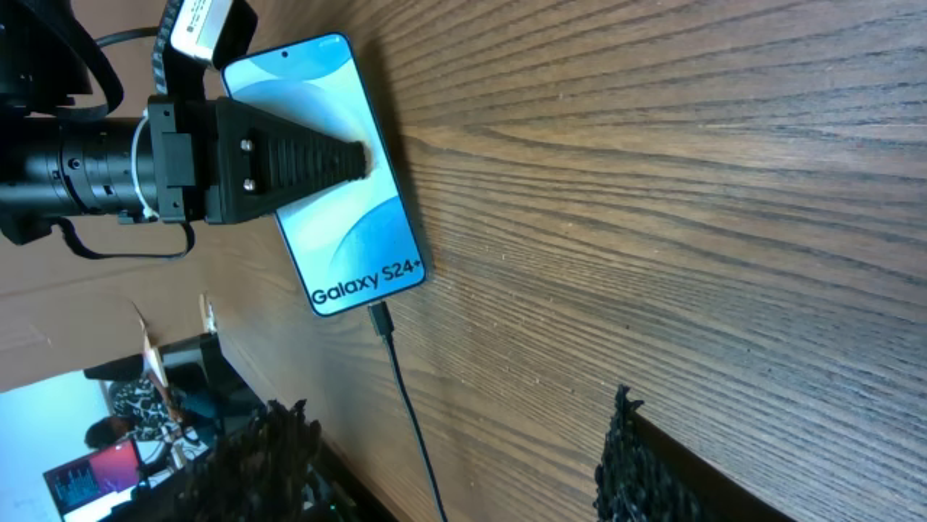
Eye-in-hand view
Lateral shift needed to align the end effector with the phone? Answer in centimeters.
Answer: left: 7.3 cm
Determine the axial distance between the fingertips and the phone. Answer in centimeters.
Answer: 20.5 cm
